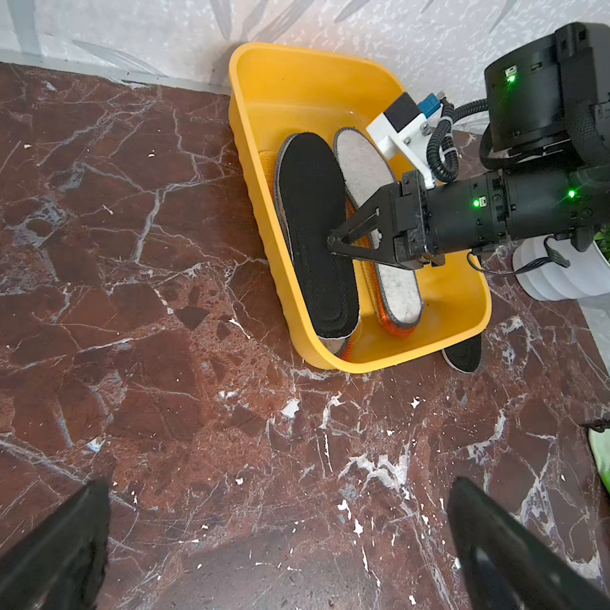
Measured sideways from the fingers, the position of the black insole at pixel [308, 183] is 1.2 in right.
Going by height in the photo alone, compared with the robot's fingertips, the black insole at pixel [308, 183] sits higher.
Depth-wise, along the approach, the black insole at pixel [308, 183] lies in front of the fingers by 13.5 in.
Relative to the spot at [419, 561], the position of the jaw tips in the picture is higher.
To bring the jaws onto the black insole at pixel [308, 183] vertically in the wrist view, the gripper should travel 1.0 in up.
